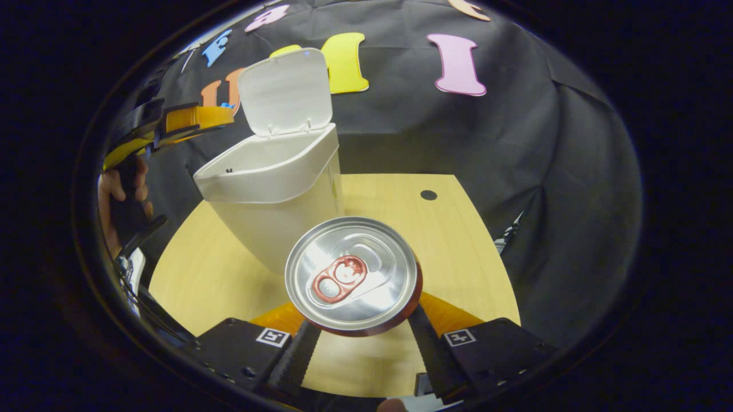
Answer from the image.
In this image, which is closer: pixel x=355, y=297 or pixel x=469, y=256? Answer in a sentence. Out of pixel x=355, y=297 and pixel x=469, y=256, closest to the camera is pixel x=355, y=297.
